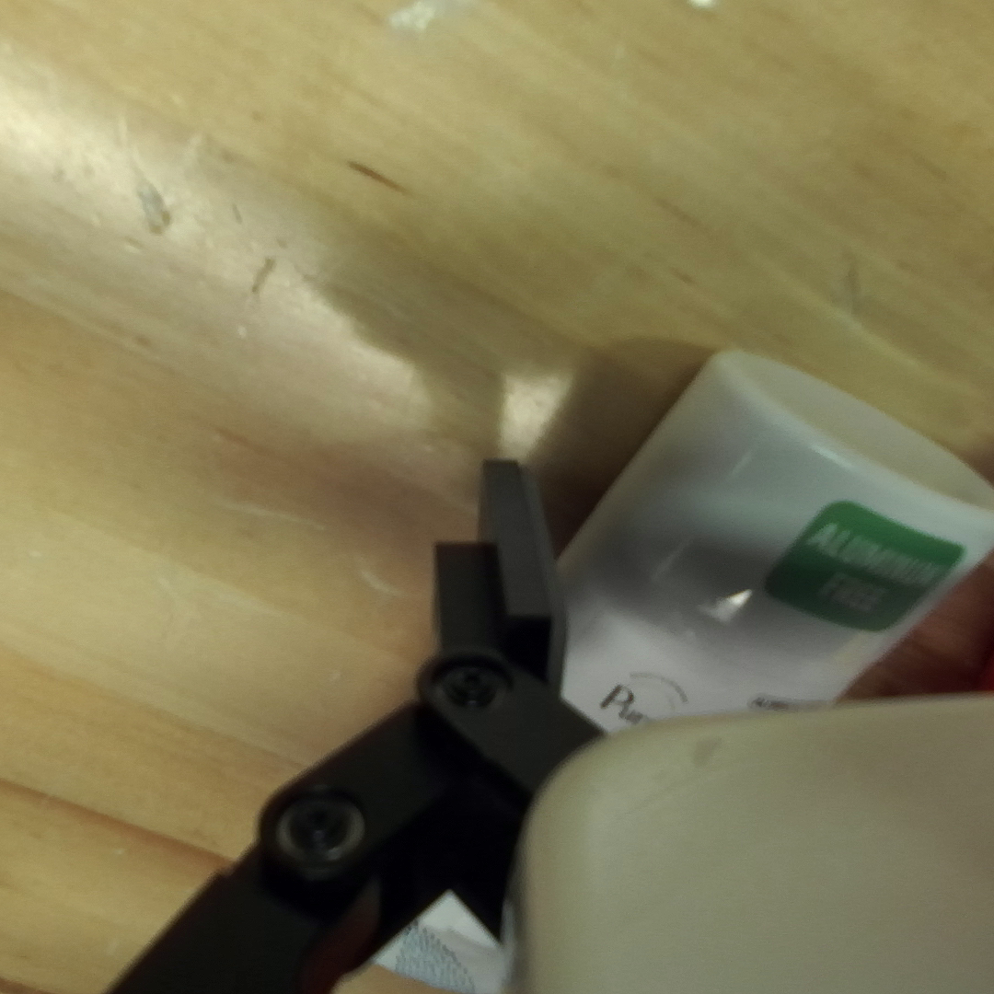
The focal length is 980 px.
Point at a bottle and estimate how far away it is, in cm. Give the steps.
Pixel: (795, 552)
Edges: (624, 471), (870, 662)
Size in the image = √((870 − 624)² + (662 − 471)²) = 311 px
Real size ≈ 4.9 cm
Distance from the camera = focal length × real size / size in the image = 980 × 4.9 / 311 = 15.4 cm
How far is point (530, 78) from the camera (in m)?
0.132
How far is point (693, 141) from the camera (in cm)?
13.6
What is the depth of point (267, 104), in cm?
13.4
